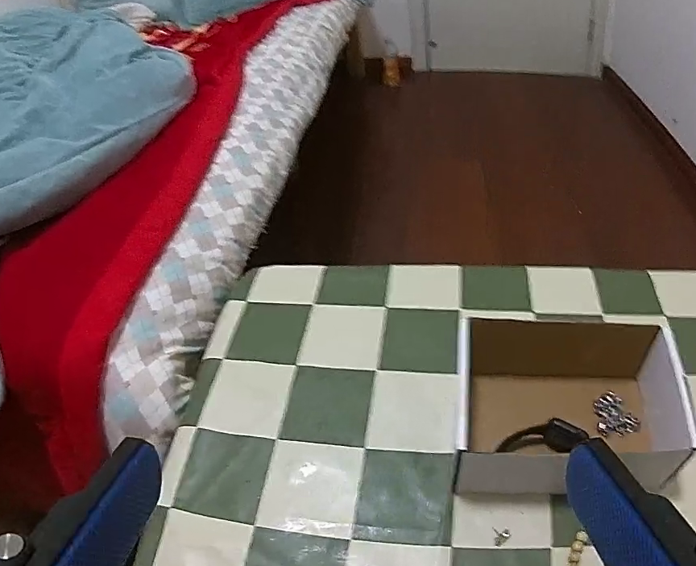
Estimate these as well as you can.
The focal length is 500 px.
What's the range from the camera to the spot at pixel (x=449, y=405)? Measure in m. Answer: 0.411 metres
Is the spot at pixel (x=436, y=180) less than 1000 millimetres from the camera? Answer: no
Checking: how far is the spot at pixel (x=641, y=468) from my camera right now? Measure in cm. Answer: 29.1 centimetres
